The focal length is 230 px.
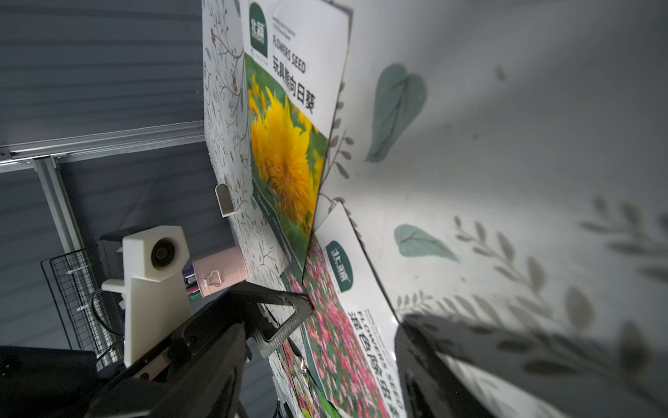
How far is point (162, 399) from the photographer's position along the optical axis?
64mm

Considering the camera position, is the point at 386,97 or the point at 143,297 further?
the point at 143,297

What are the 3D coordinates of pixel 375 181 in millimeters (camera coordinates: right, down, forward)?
(19, -8, 84)

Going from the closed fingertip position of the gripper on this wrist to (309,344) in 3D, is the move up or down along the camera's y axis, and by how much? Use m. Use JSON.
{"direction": "down", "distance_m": 0.078}

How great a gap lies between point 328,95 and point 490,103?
6.2 centimetres

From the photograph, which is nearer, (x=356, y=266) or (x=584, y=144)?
(x=584, y=144)

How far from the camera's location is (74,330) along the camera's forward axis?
0.579 meters

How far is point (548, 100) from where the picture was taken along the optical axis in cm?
4.0

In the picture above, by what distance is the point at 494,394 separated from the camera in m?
0.064

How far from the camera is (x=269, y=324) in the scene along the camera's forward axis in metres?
0.196

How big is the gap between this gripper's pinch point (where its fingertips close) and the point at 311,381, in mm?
224

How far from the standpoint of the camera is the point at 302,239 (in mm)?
170

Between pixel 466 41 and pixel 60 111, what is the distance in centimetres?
69.7

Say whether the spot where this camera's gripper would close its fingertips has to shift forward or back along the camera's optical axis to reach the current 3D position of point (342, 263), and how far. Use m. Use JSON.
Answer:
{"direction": "forward", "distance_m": 0.029}

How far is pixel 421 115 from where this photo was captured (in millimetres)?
62

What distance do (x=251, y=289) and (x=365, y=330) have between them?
0.109m

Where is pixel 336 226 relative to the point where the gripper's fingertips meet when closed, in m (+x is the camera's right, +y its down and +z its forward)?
(0.006, -0.040, 0.024)

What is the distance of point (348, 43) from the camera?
0.078 metres

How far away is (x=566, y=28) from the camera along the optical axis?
0.119 feet

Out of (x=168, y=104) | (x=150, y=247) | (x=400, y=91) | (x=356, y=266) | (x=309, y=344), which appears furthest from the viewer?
(x=168, y=104)

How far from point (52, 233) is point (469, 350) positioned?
0.870 metres

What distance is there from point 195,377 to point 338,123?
9.4cm

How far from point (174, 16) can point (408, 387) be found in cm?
45.4

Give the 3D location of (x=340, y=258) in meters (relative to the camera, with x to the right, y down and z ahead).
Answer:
(0.009, 0.026, 0.124)

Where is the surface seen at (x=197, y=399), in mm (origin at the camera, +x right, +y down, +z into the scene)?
(-36, 52, 67)

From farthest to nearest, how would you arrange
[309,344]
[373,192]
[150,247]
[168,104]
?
1. [168,104]
2. [309,344]
3. [150,247]
4. [373,192]

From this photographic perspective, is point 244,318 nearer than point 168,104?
Yes
